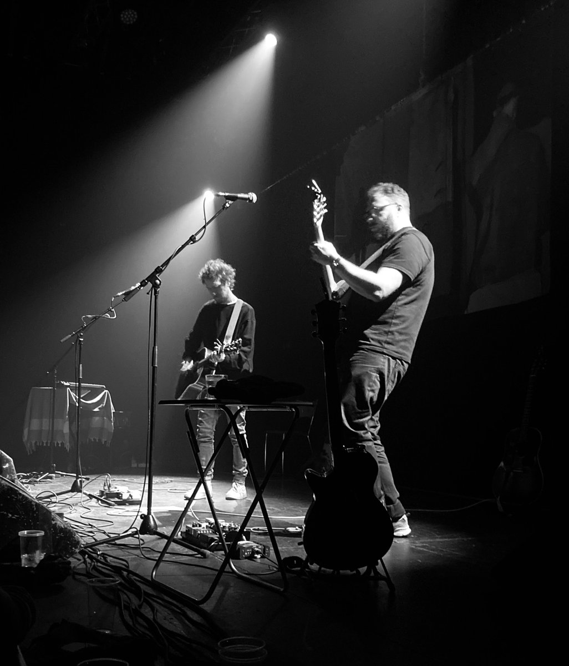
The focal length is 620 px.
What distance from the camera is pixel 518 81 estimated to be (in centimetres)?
432

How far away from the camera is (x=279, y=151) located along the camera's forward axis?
7.82m

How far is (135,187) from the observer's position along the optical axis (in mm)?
8883

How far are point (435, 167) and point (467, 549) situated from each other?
3185mm

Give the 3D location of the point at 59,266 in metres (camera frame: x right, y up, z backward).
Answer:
(-3.10, 0.92, -8.55)

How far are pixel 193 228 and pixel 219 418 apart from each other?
293cm

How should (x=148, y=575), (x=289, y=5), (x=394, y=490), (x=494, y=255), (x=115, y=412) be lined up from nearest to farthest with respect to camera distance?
(x=148, y=575) → (x=394, y=490) → (x=494, y=255) → (x=289, y=5) → (x=115, y=412)

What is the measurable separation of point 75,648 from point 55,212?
780 centimetres

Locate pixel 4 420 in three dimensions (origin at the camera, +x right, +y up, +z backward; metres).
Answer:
(-3.61, -1.14, -8.02)

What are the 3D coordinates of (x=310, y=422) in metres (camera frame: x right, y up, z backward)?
(0.28, -0.98, -6.81)

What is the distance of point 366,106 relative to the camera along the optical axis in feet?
20.2

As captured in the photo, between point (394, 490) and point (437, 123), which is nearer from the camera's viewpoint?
point (394, 490)

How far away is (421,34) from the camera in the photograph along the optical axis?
5441mm

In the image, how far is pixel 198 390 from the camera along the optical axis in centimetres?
496

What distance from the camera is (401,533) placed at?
3.17 meters

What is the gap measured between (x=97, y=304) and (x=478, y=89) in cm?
587

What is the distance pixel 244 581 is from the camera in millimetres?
2336

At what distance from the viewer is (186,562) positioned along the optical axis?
263 centimetres

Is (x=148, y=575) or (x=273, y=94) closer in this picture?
(x=148, y=575)

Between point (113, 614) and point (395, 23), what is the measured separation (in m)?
5.61

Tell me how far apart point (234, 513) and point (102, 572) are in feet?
5.33

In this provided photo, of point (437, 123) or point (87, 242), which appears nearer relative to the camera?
point (437, 123)

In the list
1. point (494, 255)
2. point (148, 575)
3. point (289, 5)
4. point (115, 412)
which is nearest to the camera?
point (148, 575)
